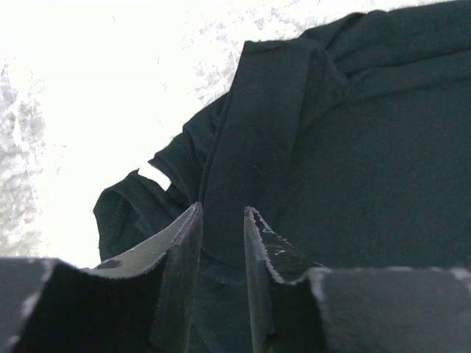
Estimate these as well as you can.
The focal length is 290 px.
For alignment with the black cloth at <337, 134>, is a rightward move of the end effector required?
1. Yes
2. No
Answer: 1.
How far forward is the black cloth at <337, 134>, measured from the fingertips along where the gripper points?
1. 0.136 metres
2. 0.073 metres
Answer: 1.
